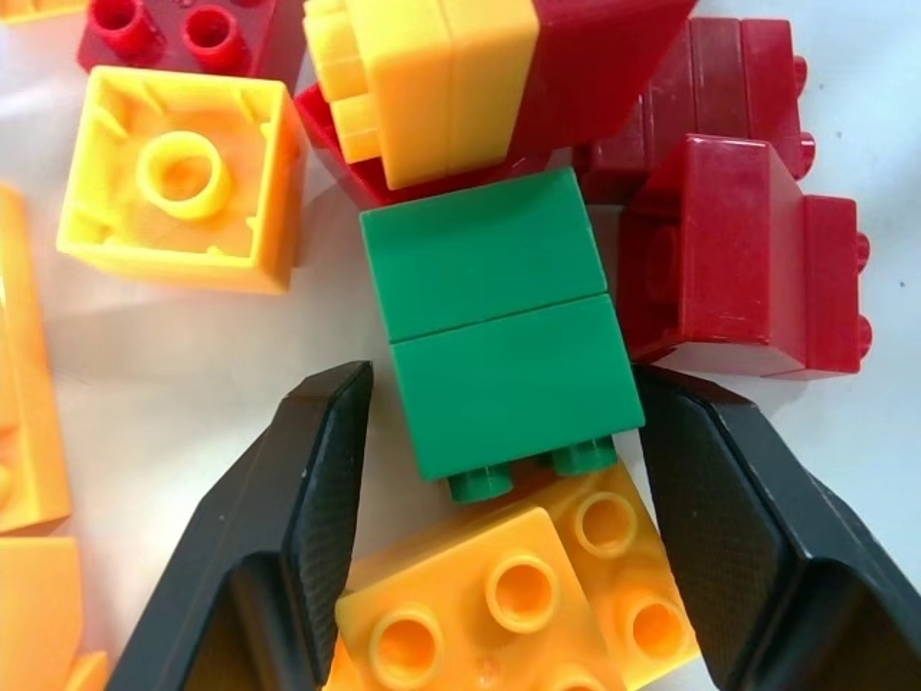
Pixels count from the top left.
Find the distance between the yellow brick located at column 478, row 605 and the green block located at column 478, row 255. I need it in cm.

5.0 cm

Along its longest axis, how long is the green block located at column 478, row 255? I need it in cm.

3.3 cm

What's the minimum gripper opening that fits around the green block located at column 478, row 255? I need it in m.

0.020 m

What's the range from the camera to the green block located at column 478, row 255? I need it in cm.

8.5 cm

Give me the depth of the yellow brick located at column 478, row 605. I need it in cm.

7.8 cm

